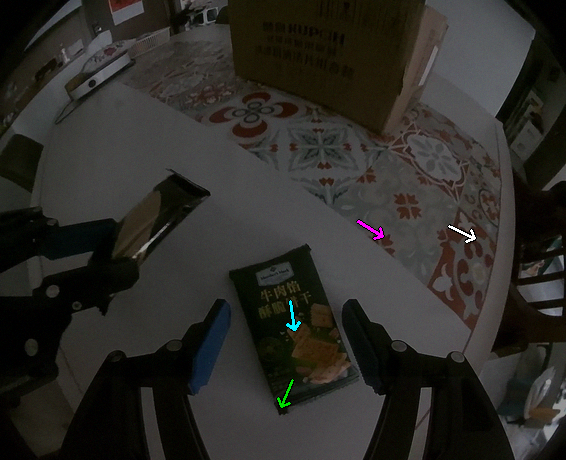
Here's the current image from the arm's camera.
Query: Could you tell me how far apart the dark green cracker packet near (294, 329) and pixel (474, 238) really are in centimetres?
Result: 18.0 cm
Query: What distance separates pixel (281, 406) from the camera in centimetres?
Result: 9.6 cm
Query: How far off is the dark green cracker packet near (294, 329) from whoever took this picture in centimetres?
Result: 11.0 cm
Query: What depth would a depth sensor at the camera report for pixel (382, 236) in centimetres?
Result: 14.6 cm
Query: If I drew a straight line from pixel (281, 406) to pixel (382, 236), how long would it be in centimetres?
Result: 12.9 cm
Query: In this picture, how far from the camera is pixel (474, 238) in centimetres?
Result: 14.6 cm
